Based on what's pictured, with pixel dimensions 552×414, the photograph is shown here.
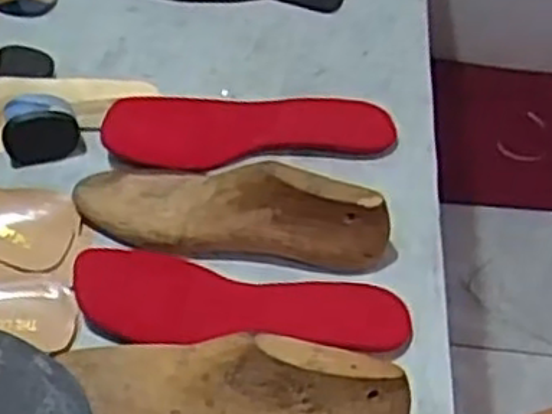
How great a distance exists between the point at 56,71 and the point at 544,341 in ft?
3.540

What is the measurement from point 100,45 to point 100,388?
0.364 meters

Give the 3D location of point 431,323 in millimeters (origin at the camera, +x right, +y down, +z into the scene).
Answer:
(117, 88, 673)

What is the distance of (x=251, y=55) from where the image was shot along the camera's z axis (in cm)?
83.8

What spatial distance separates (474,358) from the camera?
155.1 centimetres

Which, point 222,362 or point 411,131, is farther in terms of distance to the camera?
point 411,131

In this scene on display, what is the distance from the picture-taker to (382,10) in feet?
2.968

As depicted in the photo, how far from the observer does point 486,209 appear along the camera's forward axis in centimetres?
180.9

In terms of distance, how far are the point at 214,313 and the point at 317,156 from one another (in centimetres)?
18.6

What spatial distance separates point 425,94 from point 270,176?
243 millimetres

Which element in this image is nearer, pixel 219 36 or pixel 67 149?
pixel 67 149

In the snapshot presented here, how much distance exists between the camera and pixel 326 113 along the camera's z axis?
2.568 ft

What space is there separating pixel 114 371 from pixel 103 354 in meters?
0.022

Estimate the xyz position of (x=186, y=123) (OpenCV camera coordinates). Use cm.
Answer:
(-7.8, -7.3, 77.9)

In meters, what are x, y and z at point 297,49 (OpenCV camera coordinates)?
(0.021, -0.151, 0.865)

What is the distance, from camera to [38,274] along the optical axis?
2.161ft

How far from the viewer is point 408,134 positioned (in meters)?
0.791

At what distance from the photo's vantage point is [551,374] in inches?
60.44

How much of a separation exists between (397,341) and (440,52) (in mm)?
1389

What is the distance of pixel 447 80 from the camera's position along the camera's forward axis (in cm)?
198.8

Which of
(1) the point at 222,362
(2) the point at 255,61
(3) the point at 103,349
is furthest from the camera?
(2) the point at 255,61

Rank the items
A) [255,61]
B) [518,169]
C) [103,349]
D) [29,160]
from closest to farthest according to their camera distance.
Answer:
[103,349]
[29,160]
[255,61]
[518,169]

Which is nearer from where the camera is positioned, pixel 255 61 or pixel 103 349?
pixel 103 349
